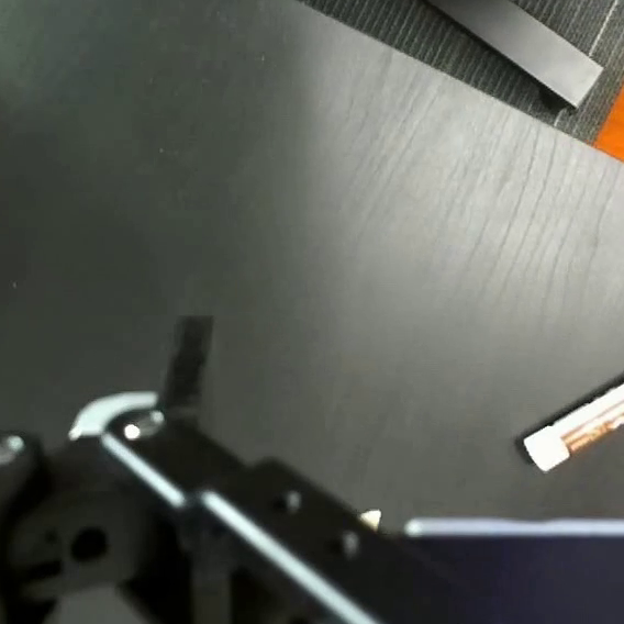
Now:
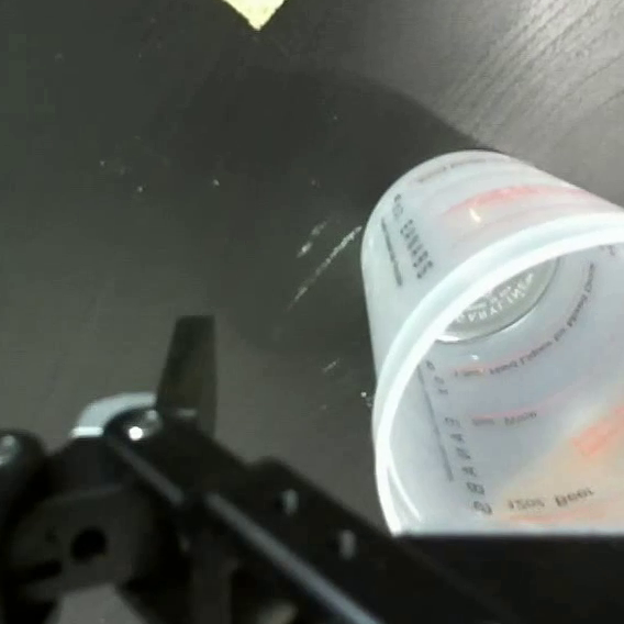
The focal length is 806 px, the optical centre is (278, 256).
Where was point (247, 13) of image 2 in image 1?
hidden
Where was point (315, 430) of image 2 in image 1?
out of view
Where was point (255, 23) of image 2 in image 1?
hidden
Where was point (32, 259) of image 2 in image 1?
out of view
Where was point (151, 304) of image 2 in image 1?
out of view
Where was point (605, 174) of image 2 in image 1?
hidden
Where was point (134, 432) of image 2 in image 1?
on the gripper
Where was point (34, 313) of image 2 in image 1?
out of view
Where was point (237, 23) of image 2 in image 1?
hidden
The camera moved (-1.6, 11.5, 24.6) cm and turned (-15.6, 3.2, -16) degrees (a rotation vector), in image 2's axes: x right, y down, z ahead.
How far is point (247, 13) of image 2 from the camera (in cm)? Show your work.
In image 1: hidden, so can't triangulate
Depth ≈ 23.6 cm
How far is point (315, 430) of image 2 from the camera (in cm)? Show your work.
In image 1: out of view, so can't triangulate
Depth ≈ 29.1 cm
